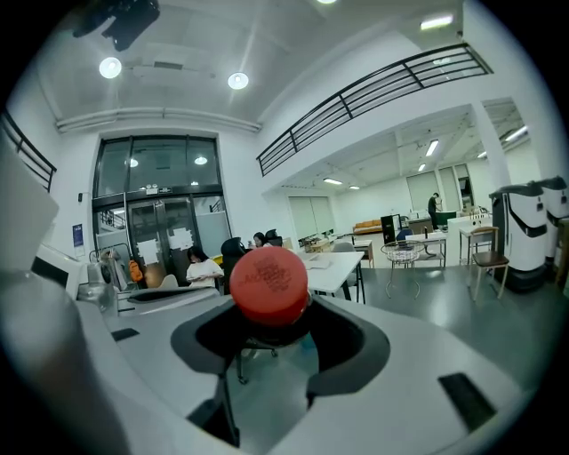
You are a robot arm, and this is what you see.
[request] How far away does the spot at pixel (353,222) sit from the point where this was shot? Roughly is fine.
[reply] The spot at pixel (353,222) sits about 6.11 m away.
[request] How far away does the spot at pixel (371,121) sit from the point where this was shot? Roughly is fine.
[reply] The spot at pixel (371,121) sits about 1.62 m away.
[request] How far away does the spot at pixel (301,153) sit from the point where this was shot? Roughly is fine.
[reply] The spot at pixel (301,153) sits about 2.76 m away.
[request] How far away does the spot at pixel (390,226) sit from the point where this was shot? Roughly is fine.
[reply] The spot at pixel (390,226) sits about 3.66 m away.
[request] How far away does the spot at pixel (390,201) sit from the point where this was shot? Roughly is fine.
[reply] The spot at pixel (390,201) sits about 4.79 m away.
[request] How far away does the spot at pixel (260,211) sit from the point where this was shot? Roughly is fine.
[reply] The spot at pixel (260,211) sits about 4.07 m away.
